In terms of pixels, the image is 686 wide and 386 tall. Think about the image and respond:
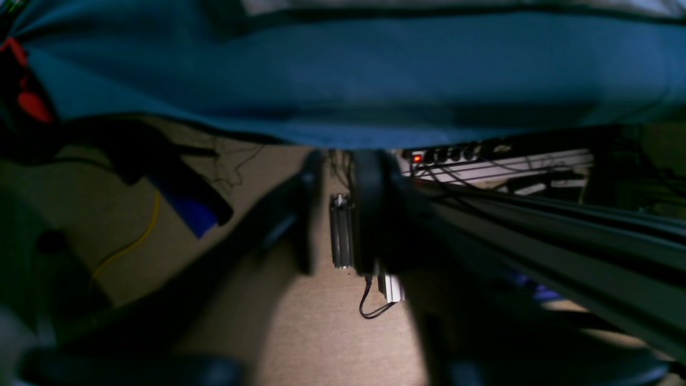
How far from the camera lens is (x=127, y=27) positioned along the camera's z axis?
167mm

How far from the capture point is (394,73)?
0.589ft

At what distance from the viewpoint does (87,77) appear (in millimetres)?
165

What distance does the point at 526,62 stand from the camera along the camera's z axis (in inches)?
7.22

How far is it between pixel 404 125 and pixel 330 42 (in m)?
0.069

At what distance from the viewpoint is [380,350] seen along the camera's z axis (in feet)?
3.247

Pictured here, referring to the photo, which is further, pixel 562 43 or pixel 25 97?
pixel 562 43

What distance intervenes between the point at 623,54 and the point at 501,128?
0.085 m

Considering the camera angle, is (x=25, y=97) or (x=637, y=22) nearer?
(x=25, y=97)

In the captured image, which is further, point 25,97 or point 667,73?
point 667,73

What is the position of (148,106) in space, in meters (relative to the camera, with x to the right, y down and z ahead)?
(-0.114, -0.051, 0.164)

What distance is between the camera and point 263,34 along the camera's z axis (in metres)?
0.172

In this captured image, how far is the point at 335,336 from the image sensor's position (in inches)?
38.38

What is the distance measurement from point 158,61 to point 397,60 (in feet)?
0.468

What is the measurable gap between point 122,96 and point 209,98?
4.6 cm

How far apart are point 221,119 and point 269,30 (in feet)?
0.198

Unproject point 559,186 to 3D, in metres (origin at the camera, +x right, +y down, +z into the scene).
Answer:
(0.608, -0.028, 0.833)

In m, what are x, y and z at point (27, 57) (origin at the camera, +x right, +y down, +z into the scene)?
(-0.180, -0.078, 0.159)

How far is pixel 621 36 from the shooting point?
0.185 metres

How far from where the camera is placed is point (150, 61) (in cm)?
17.0

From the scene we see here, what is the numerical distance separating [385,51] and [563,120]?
13.9 centimetres
